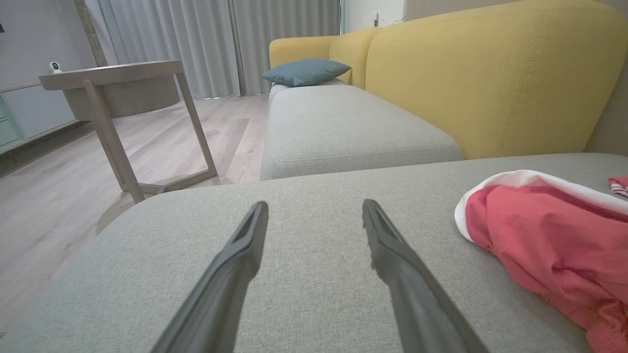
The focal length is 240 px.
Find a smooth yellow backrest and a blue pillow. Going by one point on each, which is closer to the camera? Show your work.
Smooth yellow backrest: at (502, 70), depth: about 56.1 cm
Blue pillow: at (310, 71), depth: about 159.5 cm
Compare the depths: 56.1 < 159.5
Answer: smooth yellow backrest
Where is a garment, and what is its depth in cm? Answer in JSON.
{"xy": [550, 224], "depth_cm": 17.3}
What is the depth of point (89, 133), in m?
2.172
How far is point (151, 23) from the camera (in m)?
2.982
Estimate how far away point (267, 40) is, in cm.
324.9
